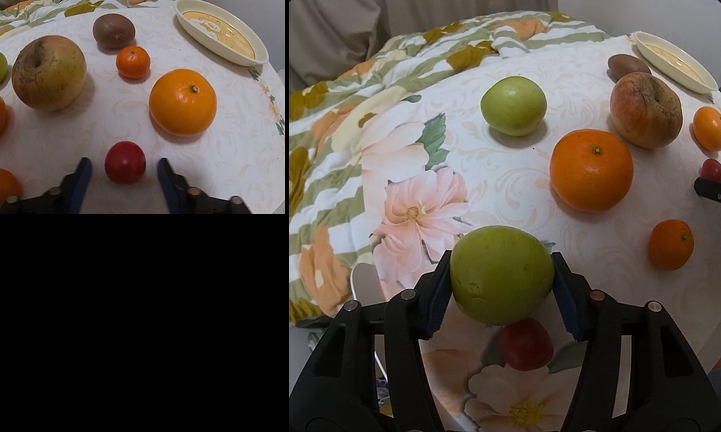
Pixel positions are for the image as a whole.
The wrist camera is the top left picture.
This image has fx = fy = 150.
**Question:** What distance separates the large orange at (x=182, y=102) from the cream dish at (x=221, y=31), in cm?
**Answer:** 25.3 cm

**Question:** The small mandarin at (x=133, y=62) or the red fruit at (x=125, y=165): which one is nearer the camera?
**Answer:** The red fruit

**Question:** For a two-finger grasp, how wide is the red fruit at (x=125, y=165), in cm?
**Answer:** 3.0 cm

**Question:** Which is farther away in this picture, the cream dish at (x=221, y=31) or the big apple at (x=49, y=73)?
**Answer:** The cream dish

